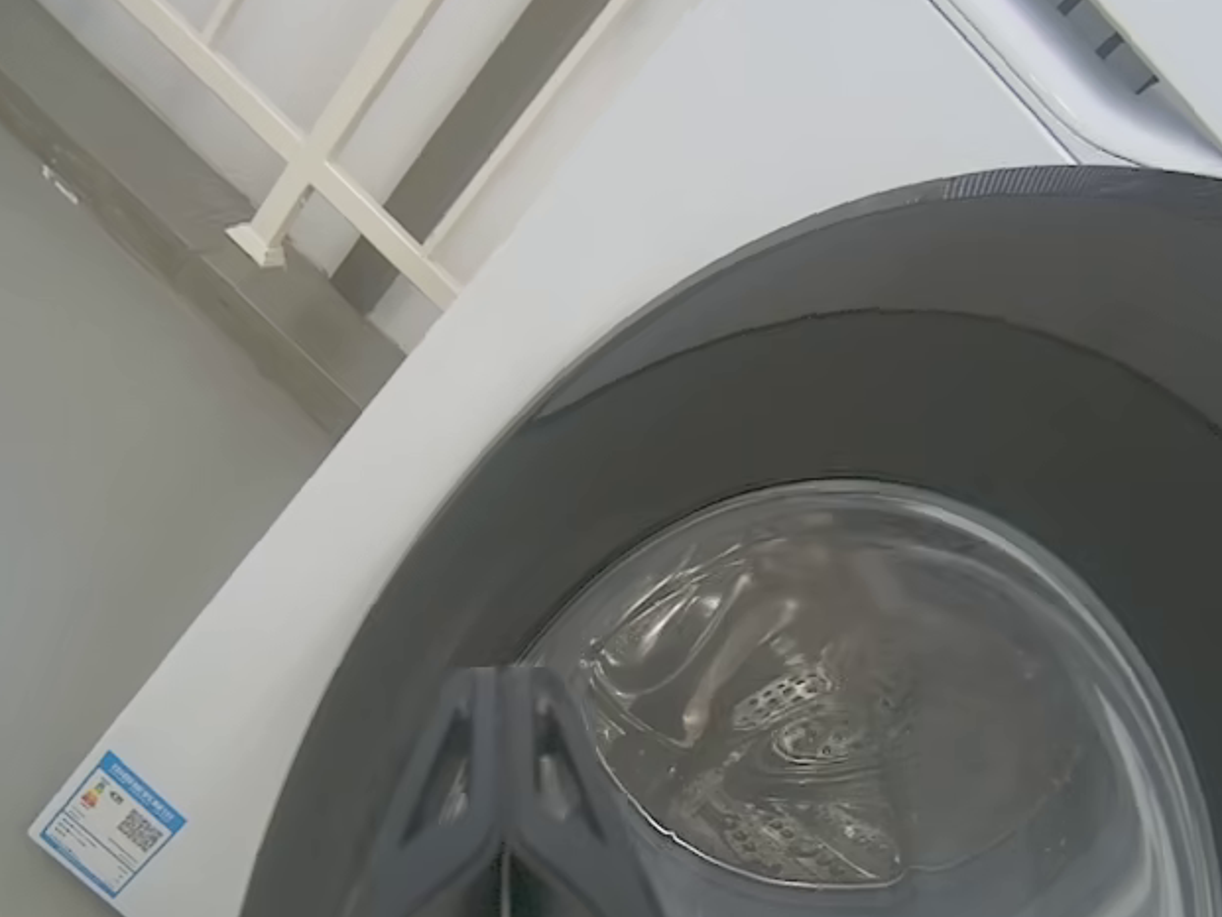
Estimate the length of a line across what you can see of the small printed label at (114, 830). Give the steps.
Physical span ≈ 6.6 cm
Endpoints: (72, 791), (147, 860)
Apparent span = √((147 − 72)² + (860 − 791)²) = 102 px
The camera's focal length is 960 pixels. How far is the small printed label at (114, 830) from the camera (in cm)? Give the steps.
Distance from the camera = focal length × physical span / apparent span = 960 × 6.6 / 102 = 62.1 cm
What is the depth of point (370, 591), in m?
0.501
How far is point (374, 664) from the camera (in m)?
0.466
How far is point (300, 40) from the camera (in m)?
1.241
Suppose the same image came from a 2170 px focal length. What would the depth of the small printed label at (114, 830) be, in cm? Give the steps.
Distance from the camera = focal length × physical span / apparent span = 2170 × 6.6 / 102 = 140.4 cm
